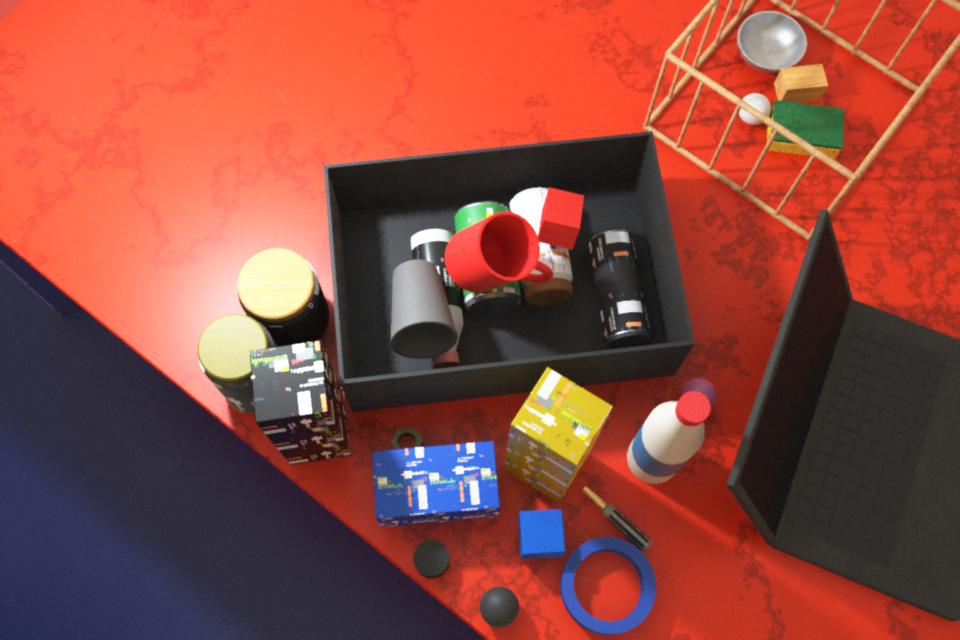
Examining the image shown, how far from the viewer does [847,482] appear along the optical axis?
3.792 feet

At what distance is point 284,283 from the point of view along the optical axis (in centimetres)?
112.0

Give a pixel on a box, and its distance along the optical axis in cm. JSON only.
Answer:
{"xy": [435, 484], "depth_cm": 110.1}

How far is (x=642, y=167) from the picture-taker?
123.6 cm

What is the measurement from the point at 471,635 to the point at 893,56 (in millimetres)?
1122

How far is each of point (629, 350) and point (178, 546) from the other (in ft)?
3.44

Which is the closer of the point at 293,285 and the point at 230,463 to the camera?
the point at 293,285

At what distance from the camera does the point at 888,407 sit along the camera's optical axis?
1185mm

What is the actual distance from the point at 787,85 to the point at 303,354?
0.72 metres

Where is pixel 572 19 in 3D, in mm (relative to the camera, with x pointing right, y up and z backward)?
(124, 403, -1374)

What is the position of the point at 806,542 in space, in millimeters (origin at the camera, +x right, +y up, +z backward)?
(361, -246, -1134)

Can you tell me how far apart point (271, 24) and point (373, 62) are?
0.15 meters

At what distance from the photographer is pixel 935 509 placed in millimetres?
1147

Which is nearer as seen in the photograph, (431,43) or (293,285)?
(293,285)

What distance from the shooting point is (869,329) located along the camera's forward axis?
121.8 centimetres

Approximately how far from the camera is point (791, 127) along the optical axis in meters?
1.29

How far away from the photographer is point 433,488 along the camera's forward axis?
3.606 feet
